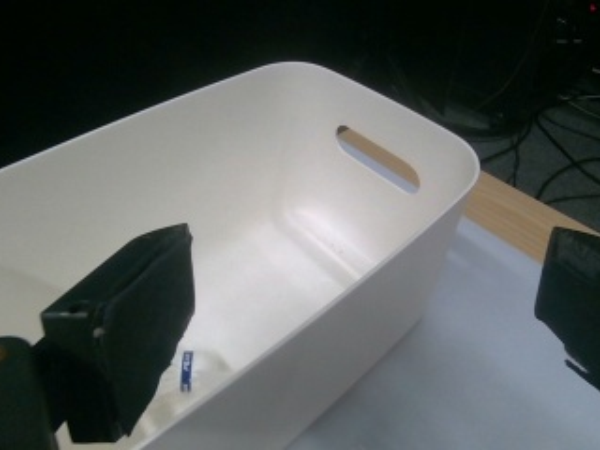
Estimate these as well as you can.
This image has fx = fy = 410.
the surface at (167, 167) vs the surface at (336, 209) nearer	The surface at (167, 167)
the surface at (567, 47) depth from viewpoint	140 cm
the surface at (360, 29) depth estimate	137 cm
